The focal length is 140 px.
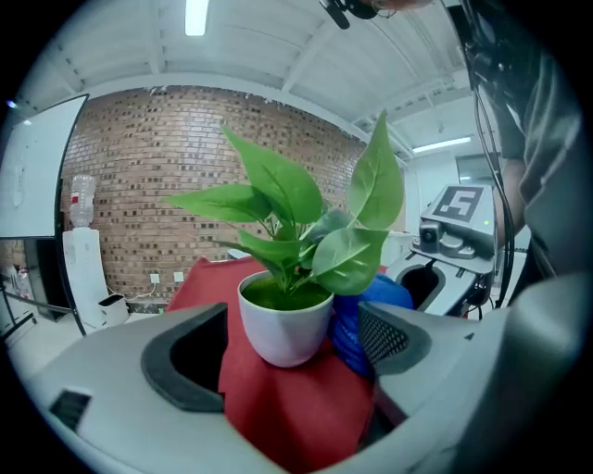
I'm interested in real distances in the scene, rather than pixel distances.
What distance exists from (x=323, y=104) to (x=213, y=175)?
2.297 metres

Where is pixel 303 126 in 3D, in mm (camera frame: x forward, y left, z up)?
(1729, -99, 1534)

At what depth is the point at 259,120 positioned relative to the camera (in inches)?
56.42

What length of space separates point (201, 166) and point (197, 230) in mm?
659

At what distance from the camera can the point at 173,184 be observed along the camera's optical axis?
1073mm

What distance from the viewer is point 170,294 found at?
1.098 metres

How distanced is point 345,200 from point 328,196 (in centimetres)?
36.6

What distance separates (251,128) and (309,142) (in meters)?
0.809

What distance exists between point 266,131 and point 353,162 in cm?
158.1

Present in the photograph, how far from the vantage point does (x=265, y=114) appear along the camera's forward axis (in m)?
1.457

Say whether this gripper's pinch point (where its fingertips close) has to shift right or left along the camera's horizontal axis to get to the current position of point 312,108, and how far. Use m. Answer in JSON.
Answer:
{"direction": "right", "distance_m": 0.248}

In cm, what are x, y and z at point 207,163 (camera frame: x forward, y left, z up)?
(121.1, 91.3, 71.7)

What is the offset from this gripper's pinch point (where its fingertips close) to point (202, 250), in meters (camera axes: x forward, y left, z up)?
(1.140, 0.947, -0.118)

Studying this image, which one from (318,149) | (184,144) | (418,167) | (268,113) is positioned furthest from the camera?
(418,167)

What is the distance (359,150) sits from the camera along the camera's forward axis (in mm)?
2340

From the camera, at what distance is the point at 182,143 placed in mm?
1060

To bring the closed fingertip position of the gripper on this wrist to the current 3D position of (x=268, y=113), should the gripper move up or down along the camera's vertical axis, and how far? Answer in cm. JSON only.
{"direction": "up", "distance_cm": 160.3}

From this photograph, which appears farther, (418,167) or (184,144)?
(418,167)

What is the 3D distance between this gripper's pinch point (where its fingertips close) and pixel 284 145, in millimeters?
1909

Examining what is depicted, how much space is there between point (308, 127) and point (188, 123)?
1.553 metres

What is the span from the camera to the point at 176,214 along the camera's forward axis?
1110 millimetres

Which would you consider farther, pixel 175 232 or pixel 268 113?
pixel 268 113

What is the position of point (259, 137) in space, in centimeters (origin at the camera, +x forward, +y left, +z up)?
(145.2, 43.3, 113.9)

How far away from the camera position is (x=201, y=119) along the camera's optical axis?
1.115 metres

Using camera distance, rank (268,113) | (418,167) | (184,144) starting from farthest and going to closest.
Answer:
(418,167), (268,113), (184,144)

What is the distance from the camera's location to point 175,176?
107.3 cm
